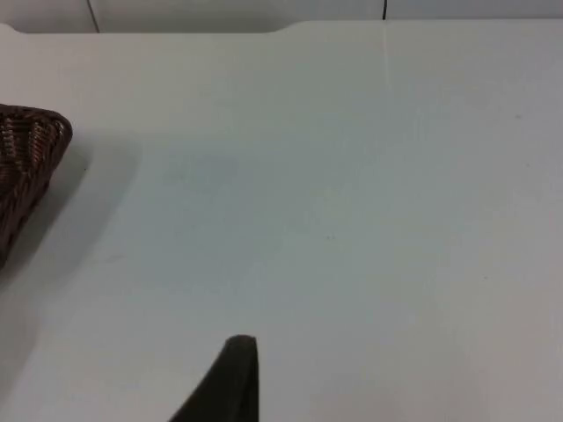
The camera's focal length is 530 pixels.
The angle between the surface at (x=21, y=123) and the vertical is 18 deg.
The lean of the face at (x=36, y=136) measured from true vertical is 29 deg.
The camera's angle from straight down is 42 deg.
